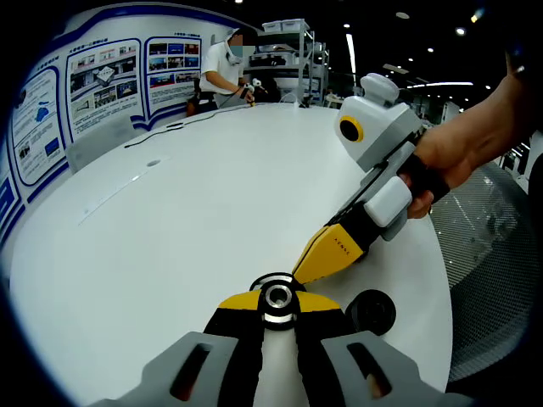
**Question:** how about the spot at (152, 84), is it farther than 120 inches from the camera
Yes or no?
**Answer:** no

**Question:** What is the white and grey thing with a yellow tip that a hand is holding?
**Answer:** A hand-held gripper device

**Question:** At what distance from the camera does the point at pixel (278, 297) appear?
**Answer:** roughly 5.1 inches

**Question:** please estimate depth for the spot at (327, 195)
**Answer:** roughly 10.3 inches

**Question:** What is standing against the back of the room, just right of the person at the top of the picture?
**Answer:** It is a shelving rack with bins on it.

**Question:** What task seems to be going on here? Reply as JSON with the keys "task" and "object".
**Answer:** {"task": "holding a round part with grippers over a table", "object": "black and silver ring-shaped part"}

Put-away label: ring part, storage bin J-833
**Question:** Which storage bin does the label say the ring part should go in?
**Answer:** The label says the ring part should go in storage bin J-833.

